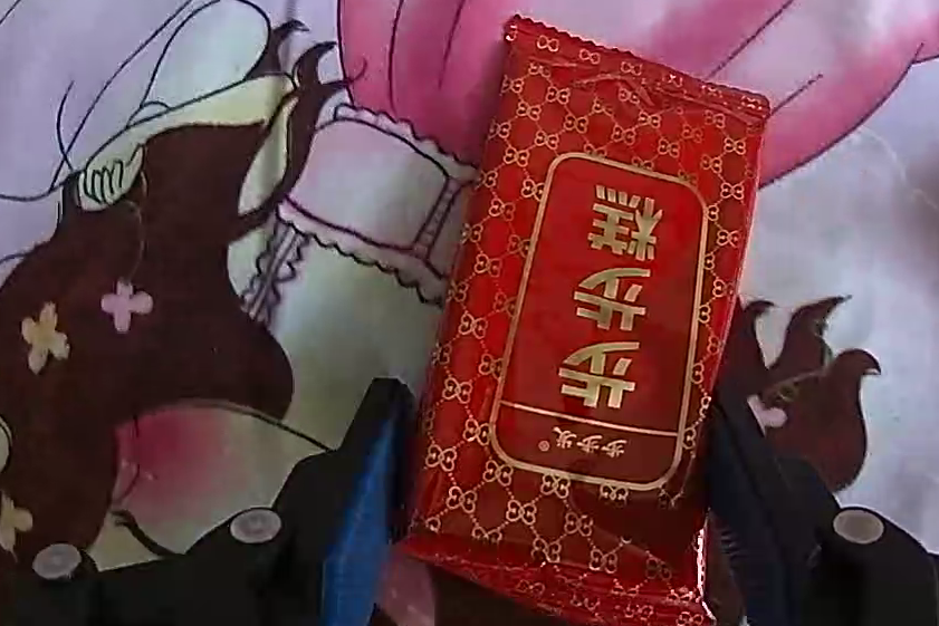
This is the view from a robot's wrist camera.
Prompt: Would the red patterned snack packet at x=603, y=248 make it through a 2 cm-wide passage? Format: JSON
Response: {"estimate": false}

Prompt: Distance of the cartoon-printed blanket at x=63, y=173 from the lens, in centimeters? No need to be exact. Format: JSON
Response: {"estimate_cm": 12}

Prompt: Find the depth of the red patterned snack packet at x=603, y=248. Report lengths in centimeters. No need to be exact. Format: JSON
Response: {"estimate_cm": 12}

